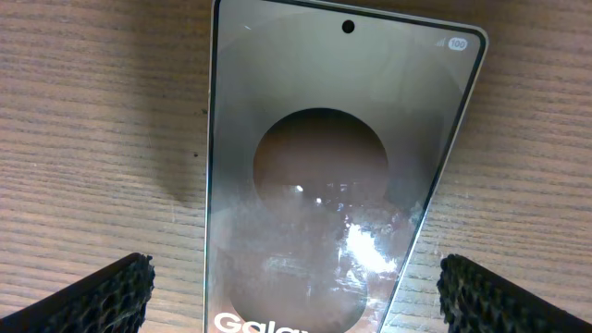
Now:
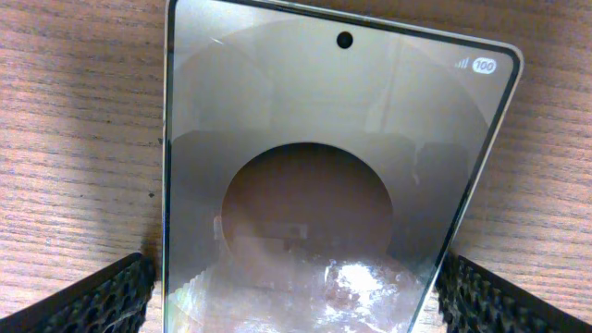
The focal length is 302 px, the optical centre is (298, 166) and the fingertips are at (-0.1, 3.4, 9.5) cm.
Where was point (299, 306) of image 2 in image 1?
[314, 244]
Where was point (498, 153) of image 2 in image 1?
[475, 117]
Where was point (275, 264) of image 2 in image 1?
[295, 208]
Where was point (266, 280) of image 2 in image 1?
[288, 222]
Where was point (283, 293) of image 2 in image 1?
[301, 233]
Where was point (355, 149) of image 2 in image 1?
[358, 113]
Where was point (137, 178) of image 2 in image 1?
[186, 142]
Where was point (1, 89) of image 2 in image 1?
[83, 72]
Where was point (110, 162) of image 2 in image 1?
[165, 129]
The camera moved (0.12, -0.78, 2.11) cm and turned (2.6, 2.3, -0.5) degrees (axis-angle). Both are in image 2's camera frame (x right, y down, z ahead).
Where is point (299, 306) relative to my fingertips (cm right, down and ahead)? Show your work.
Match in image 1: (314, 244)
Lens distortion: small
With the camera's turn undone = (314, 244) rotated by (-2.6, -2.3, 0.5) degrees = (301, 259)
Parallax in y = 259 - 306 = -47 px
Pixels from centre = 259 - 166 = 93 px
Depth = (focal length × move down - pixels from centre × move ahead) / parallax = (302 × (-0.78) - 93 × 2.11) / (-47) = (-235.56 - 196.23) / (-47) = -431.79 / (-47) = 9.2 cm
Right of the camera = (x - centre x) × depth / focal length = (299 - 298) × 9.2 / 302 = 0.0 cm
Down from the camera = (y - centre y) × depth / focal length = (306 - 166) × 9.2 / 302 = 4.3 cm
Offset = (right, down, depth) - fingertips = (0.0, 4.3, 9.2) - (-0.1, 3.4, 9.5) = (0.1, 0.9, -0.3) cm
Would the fingertips close on that exact spot? yes
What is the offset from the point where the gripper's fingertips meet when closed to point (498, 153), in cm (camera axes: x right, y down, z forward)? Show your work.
Match in image 1: (475, 117)
Lens distortion: small
With the camera's turn undone = (475, 117) rotated by (-2.6, -2.3, 0.5) degrees = (458, 133)
Parallax in x = 458 - 498 = -40 px
Pixels from centre = 458 - 298 = 160 px
Depth = (focal length × move right - pixels from centre × move ahead) / parallax = (302 × 0.12 - 160 × 2.11) / (-40) = (36.24 - 337.6) / (-40) = -301.36 / (-40) = 7.5 cm
Right of the camera = (x - centre x) × depth / focal length = (498 - 298) × 7.5 / 302 = 5.0 cm
Down from the camera = (y - centre y) × depth / focal length = (153 - 166) × 7.5 / 302 = -0.3 cm
Offset = (right, down, depth) - fingertips = (5.0, -0.3, 7.5) - (-0.1, 3.4, 9.5) = (5.1, -3.7, -2.0) cm
Would the fingertips close on that exact spot? no
